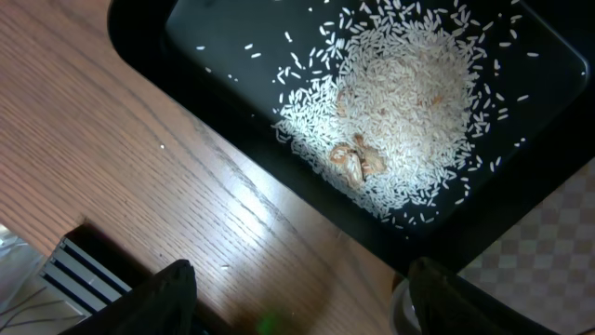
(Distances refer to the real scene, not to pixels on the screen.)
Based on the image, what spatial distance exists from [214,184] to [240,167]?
0.027 meters

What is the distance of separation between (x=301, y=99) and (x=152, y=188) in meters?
0.147

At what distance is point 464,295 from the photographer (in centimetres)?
6.8

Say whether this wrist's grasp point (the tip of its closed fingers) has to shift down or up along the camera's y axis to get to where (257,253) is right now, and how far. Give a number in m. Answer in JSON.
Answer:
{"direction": "down", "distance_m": 0.040}

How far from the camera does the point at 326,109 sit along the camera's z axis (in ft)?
0.705

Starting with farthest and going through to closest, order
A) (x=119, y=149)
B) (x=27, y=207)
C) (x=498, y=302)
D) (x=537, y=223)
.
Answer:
(x=27, y=207) → (x=119, y=149) → (x=537, y=223) → (x=498, y=302)

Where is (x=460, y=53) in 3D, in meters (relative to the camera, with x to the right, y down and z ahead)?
(0.105, -0.075, 0.195)

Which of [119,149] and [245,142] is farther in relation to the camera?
[119,149]

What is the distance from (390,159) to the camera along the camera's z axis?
215 millimetres

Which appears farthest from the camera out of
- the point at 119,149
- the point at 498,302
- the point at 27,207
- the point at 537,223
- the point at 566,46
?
the point at 27,207

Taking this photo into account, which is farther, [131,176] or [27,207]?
[27,207]

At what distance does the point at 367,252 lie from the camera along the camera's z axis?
248 millimetres

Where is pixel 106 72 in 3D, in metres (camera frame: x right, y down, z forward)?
(-0.148, -0.073, 0.229)

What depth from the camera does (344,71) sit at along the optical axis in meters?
0.207

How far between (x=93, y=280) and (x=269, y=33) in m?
0.259

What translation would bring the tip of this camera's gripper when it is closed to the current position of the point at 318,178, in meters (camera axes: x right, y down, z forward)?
(0.015, -0.026, 0.133)

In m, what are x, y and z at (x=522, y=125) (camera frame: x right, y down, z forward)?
(0.152, -0.029, 0.203)

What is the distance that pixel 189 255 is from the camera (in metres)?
0.269

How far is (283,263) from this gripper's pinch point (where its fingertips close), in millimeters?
172

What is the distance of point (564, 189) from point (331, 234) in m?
0.171

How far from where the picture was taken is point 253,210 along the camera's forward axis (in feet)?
0.817

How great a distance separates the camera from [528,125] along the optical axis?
20.3cm

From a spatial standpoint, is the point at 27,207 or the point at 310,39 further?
the point at 27,207

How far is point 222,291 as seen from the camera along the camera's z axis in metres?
0.276

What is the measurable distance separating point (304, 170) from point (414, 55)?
10.8cm

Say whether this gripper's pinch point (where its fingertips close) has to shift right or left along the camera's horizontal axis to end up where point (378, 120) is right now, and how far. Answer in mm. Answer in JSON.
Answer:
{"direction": "right", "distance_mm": 55}

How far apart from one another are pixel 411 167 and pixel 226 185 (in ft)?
0.470
